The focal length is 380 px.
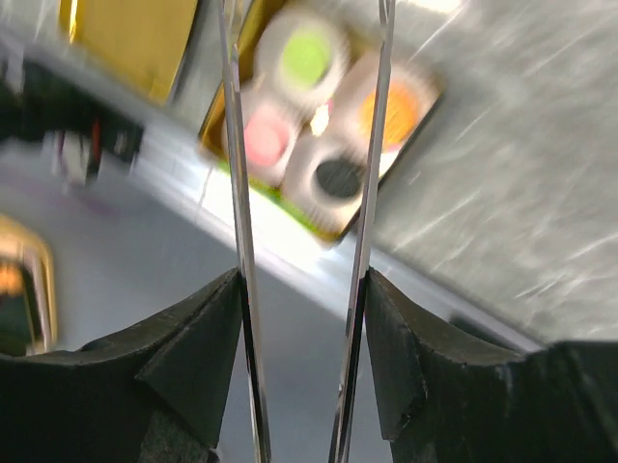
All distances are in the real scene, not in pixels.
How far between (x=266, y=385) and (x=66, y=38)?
508 millimetres

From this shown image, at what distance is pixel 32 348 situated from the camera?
67.6cm

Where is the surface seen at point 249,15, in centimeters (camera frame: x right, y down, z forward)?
(-5.5, -17.7, 31.2)

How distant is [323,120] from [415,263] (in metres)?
0.165

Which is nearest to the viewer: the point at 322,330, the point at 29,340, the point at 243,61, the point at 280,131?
the point at 243,61

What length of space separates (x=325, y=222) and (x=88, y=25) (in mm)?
367

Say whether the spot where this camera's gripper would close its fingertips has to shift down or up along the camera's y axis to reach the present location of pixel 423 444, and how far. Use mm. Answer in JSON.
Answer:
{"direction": "down", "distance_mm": 22}

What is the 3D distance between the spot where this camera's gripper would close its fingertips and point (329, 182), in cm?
22.7

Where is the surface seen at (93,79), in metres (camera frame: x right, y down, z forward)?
(-0.276, -0.186, 0.464)

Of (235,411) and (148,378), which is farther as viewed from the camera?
(235,411)

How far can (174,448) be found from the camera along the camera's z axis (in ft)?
0.260

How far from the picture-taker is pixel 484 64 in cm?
30.1

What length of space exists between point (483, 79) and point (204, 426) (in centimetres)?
31.5

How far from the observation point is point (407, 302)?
0.345ft

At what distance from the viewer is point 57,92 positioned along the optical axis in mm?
452

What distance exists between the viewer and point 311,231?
0.364 meters

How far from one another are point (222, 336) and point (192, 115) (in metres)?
0.367

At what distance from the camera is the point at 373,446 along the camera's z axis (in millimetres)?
461

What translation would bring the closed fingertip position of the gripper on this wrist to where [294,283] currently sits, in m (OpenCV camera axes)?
(-0.021, 0.043, 0.290)

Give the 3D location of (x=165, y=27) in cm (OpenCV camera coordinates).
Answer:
(-16.1, -21.6, 40.1)

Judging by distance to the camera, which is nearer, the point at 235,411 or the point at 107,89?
the point at 107,89

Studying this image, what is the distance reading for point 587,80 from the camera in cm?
27.8

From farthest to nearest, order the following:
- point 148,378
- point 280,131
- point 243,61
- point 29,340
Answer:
point 29,340 > point 280,131 > point 243,61 > point 148,378

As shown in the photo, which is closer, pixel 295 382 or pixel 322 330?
pixel 322 330

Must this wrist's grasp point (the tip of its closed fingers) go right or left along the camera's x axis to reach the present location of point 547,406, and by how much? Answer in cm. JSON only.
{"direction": "right", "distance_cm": 2.7}

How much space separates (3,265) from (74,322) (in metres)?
0.146

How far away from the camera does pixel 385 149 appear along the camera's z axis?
1.098 feet
